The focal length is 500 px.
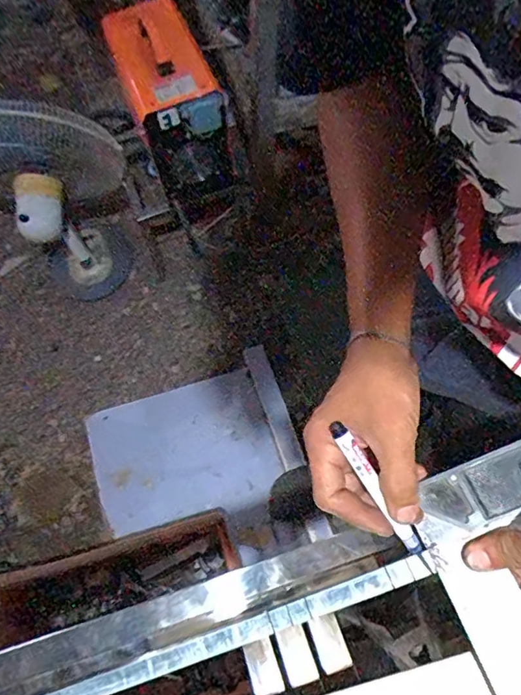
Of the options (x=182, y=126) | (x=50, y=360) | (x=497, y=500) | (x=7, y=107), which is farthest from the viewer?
(x=50, y=360)

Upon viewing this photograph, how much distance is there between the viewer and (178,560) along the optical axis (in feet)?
3.76

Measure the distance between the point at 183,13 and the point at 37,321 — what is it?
89.8cm

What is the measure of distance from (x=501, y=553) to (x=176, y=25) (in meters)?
1.34

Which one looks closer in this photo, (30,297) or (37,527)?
(37,527)

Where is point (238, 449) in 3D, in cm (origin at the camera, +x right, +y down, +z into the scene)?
(-6.0, 27.5, 131.7)

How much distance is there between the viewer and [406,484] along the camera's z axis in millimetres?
316

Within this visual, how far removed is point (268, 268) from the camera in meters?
1.61

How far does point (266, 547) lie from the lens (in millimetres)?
1207

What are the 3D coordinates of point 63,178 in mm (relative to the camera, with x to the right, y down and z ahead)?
(-521, -441, 1324)

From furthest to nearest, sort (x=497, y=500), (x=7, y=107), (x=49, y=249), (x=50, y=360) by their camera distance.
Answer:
(x=49, y=249)
(x=50, y=360)
(x=7, y=107)
(x=497, y=500)

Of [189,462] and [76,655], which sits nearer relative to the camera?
[76,655]

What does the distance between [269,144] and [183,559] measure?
111.7 centimetres

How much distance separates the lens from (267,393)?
142.2cm

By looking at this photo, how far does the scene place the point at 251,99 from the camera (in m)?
1.33

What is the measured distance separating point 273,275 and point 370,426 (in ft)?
4.32

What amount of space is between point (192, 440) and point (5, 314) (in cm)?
68.3

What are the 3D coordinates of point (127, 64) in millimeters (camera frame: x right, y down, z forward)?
(-334, -704, 1285)

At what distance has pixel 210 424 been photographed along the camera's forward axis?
1.35 meters

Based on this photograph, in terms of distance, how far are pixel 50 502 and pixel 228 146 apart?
1034mm

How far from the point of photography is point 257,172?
4.774 feet

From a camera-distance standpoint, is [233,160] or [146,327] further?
[146,327]

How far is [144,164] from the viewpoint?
1709 mm
